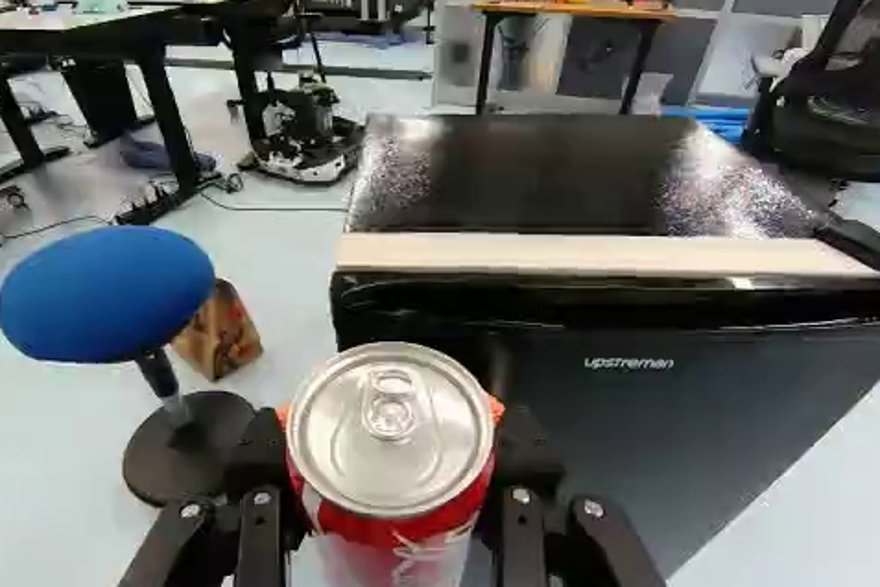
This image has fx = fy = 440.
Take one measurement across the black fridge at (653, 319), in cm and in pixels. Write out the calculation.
Actual size ~ 60.3 cm
Edges: (369, 122), (819, 435)
Apparent size = sqrt((819 - 369)**2 + (435 - 122)**2) = 548 px
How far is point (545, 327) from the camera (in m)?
0.334
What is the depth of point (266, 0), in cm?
192.1
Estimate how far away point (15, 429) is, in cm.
117.6
